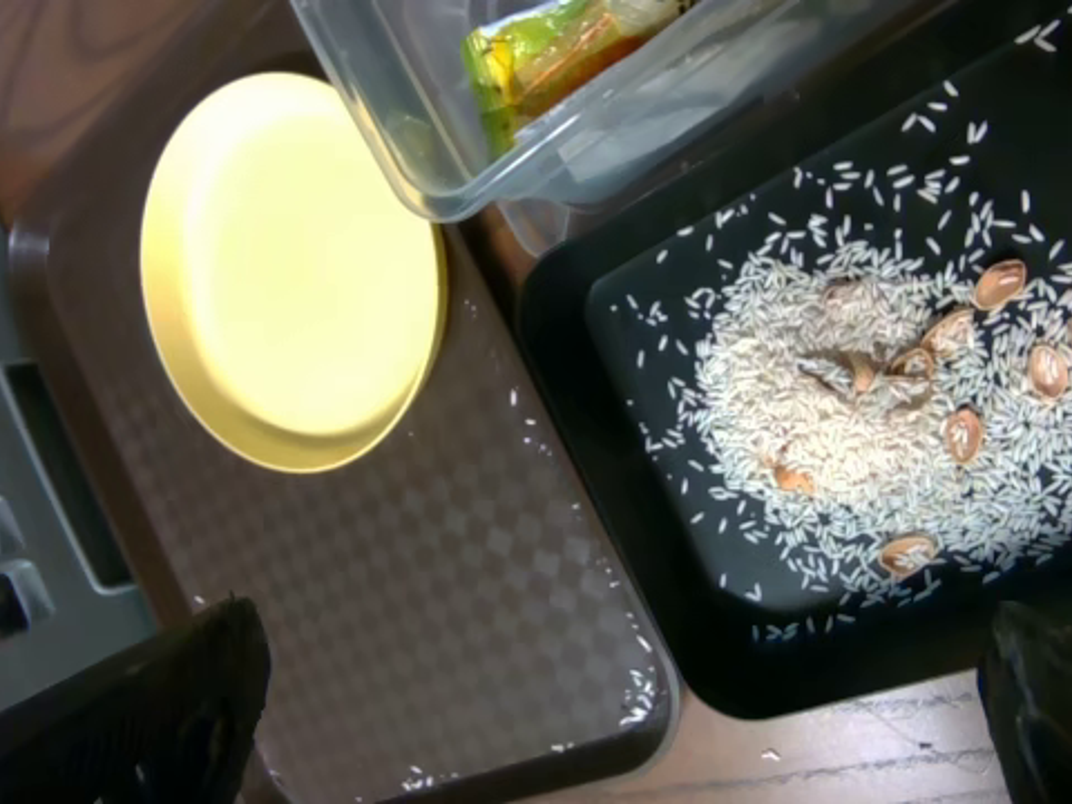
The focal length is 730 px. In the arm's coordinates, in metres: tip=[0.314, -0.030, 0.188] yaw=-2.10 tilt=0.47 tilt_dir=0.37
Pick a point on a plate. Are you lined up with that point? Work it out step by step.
Plate: pixel (291, 260)
Going straight down, the gripper lands at: (809, 425)
Gap right in the picture ≈ -0.251 m
Gap up in the picture ≈ 0.065 m
Picture right, in the arm's axes = (cos(yaw), sin(yaw)) = (cos(-2.10), sin(-2.10)) = (-0.505, -0.863)
Picture up, in the arm's axes = (-sin(yaw), cos(yaw)) = (0.863, -0.505)
Move = gap right × picture right + gap up × picture up = -0.251 × (-0.505, -0.863) + 0.065 × (0.863, -0.505) = (0.183, 0.184) m
Target = tip + move = (0.314, -0.030) + (0.183, 0.184) = (0.497, 0.154) m
Distance to move = √(0.183² + 0.184²) = 0.260 m
Lined up (within 0.02 m)? 0.260 ≥ 0.02, so no
